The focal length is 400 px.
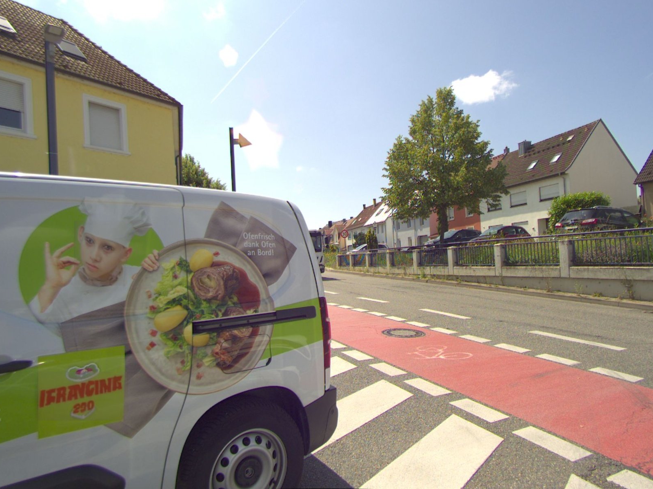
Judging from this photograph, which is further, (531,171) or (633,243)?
(531,171)

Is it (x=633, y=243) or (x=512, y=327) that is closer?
(x=512, y=327)

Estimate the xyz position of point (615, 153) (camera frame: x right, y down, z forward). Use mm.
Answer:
(27574, -8331, 38593)

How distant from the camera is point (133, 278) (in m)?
1.81

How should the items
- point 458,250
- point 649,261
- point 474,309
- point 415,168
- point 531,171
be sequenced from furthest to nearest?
point 531,171 > point 415,168 > point 458,250 > point 649,261 > point 474,309

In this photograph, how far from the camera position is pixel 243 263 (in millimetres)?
2168

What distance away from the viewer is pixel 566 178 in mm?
35619

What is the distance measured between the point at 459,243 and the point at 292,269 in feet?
51.5

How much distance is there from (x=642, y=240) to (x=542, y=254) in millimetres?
2940

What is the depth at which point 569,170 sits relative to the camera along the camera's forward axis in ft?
118

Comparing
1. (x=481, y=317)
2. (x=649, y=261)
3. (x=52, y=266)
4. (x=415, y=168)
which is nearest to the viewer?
(x=52, y=266)

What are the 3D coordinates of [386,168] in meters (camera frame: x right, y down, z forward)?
(3.21, -3.90, 21.42)

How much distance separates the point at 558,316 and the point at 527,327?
67.9 inches

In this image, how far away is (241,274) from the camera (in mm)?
2132

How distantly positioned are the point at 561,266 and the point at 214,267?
1330cm

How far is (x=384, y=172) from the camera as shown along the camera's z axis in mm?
22490

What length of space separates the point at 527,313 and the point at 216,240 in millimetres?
8695

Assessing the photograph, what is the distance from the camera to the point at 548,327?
7488mm

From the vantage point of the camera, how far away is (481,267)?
15.6 m

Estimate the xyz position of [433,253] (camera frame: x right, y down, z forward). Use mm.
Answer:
(5654, 455, 21337)

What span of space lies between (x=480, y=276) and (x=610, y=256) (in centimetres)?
474

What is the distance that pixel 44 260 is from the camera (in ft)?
5.45

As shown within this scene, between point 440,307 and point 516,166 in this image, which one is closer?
point 440,307
